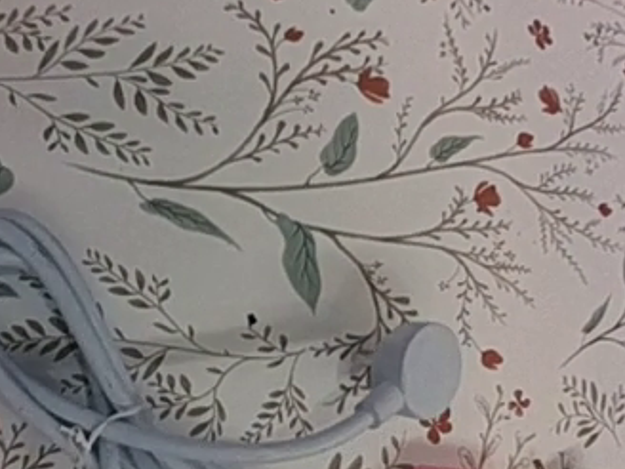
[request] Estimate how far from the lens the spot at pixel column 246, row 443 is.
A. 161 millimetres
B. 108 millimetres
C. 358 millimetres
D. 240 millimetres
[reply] D.
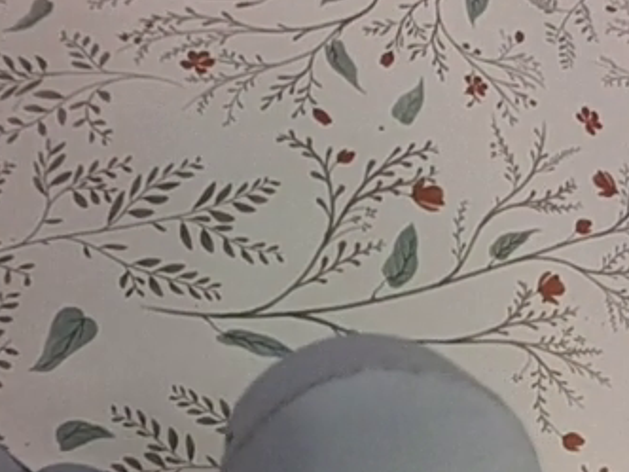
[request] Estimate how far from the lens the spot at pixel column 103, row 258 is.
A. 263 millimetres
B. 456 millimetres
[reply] A.
